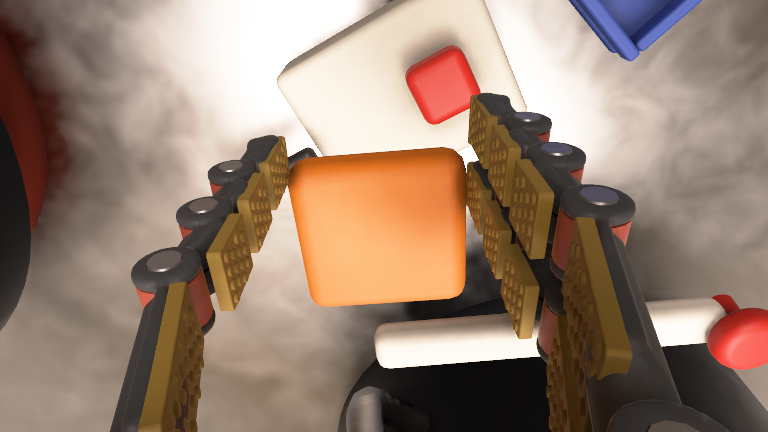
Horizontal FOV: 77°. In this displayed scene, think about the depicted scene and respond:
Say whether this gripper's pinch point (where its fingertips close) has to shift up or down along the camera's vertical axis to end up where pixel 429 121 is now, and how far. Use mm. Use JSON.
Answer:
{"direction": "up", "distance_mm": 54}

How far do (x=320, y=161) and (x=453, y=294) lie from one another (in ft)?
0.27

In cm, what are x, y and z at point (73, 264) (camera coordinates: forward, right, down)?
(49.9, -32.2, 5.0)

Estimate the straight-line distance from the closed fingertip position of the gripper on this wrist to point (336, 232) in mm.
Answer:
35

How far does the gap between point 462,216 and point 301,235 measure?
0.07 m

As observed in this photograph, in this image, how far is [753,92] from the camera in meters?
0.42

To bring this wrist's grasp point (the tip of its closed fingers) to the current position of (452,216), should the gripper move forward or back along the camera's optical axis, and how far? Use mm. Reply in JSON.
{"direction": "forward", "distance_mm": 20}

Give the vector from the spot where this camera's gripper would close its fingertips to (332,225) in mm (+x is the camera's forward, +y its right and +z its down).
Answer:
(21, -18, 18)

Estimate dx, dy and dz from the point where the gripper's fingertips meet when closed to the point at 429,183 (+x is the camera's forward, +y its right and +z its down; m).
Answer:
(0.012, 0.019, 0.002)

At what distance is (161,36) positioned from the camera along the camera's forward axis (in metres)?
0.39

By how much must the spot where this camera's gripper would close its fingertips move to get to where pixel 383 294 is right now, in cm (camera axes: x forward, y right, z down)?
(3.9, 0.2, 4.8)

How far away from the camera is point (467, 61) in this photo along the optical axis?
1.079 ft

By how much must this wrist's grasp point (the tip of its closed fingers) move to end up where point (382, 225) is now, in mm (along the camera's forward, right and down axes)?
(21, 2, 18)

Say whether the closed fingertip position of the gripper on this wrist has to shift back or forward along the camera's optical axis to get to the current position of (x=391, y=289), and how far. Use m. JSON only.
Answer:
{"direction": "forward", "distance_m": 0.038}

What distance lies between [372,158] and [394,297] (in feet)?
0.21

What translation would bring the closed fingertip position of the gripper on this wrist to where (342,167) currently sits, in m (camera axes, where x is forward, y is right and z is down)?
(0.013, -0.013, -0.004)

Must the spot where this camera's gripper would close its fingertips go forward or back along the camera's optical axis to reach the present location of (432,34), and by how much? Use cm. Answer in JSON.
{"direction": "forward", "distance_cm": 16.9}

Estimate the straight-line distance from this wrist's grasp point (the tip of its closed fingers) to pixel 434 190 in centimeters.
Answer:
2.6

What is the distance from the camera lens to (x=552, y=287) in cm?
11.8

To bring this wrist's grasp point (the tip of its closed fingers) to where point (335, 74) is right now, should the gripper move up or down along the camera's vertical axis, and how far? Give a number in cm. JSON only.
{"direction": "up", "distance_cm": 8.9}
